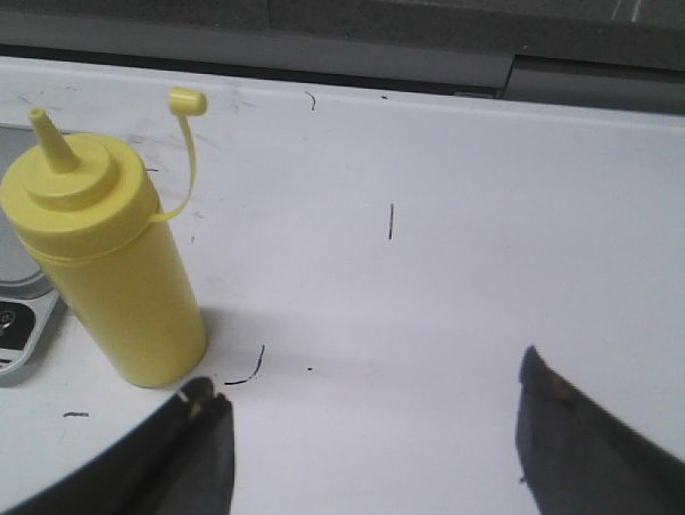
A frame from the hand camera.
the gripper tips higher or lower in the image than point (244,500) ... Higher
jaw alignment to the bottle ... Left 11.7 cm, up 1.3 cm
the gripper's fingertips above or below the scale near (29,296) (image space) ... Below
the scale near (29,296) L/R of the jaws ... Left
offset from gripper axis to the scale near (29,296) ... Left 21.8 cm, down 7.9 cm
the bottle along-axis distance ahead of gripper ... 12.8 cm
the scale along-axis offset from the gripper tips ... 23.8 cm
